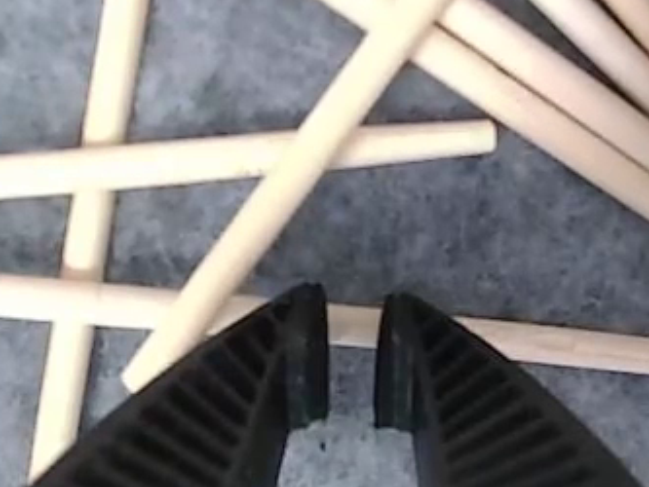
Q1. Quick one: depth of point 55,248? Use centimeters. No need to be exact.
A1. 13 centimeters

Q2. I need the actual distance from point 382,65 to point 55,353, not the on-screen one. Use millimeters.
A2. 60 millimeters

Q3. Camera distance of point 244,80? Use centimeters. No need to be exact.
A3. 12 centimeters

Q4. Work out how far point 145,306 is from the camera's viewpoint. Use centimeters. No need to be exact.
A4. 12 centimeters

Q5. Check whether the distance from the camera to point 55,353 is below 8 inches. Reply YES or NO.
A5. YES

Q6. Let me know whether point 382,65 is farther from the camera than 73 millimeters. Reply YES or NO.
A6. YES

